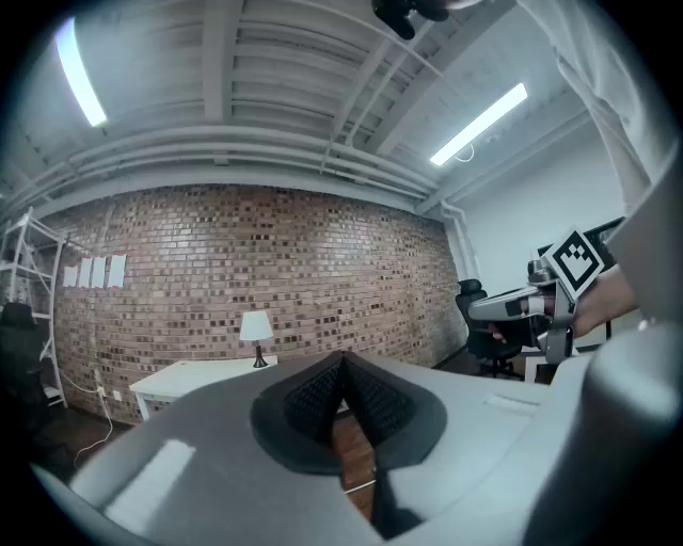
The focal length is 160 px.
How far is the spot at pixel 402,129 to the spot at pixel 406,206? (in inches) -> Looks like 48.4 in.
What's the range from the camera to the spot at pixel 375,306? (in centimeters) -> Depth: 167.3 cm.
